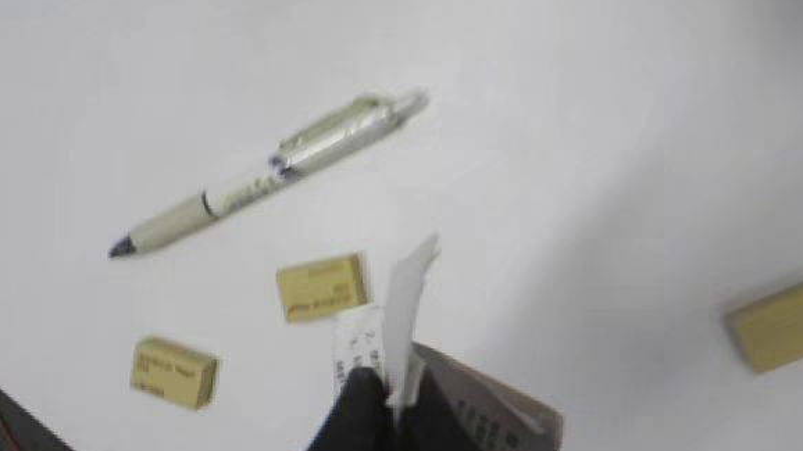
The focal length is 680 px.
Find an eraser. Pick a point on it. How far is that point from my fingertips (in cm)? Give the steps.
Where the fingertips would meet: at (393, 422), depth: about 12.1 cm
Eraser: at (170, 371), depth: about 28.6 cm
Ahead = object depth - fingertip depth = 28.6 - 12.1 = 16.5 cm
Right of the fingertips: about -9.5 cm
Down from the fingertips: about 1.3 cm
Total distance = sqrt(ahead^2 + right^2 + down^2) = sqrt(16.5^2 + (-9.5)^2 + 1.3^2) = 19.1 cm
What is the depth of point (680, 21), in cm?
21.9
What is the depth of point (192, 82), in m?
0.27
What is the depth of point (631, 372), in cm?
24.9
